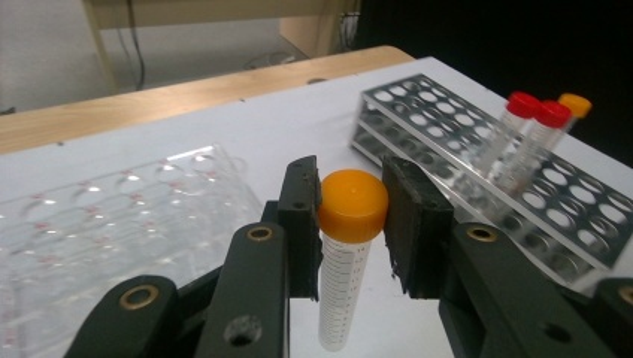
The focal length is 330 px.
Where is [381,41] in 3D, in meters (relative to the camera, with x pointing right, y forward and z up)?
(0.292, 1.449, 0.621)

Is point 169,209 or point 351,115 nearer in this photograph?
point 169,209

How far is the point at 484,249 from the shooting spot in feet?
0.218

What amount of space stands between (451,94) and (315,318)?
27.3 centimetres

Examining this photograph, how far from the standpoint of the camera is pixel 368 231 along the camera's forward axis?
9.4 cm

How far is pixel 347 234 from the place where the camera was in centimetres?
9.3

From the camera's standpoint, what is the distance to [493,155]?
0.863ft

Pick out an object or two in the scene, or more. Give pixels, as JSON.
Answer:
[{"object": "clear plastic rack", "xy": [112, 224]}]

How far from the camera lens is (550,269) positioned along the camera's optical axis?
243 millimetres

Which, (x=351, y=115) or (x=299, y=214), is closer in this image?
(x=299, y=214)

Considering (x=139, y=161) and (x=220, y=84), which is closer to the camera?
(x=139, y=161)

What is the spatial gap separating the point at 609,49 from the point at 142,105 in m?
1.078

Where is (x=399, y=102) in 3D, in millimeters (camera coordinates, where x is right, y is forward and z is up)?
(84, 329, 79)

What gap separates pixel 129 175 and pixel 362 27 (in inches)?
57.97

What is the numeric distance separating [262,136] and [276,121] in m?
0.035

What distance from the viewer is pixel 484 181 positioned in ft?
0.858

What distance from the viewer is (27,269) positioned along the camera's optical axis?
162 millimetres

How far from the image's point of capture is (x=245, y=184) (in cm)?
22.2
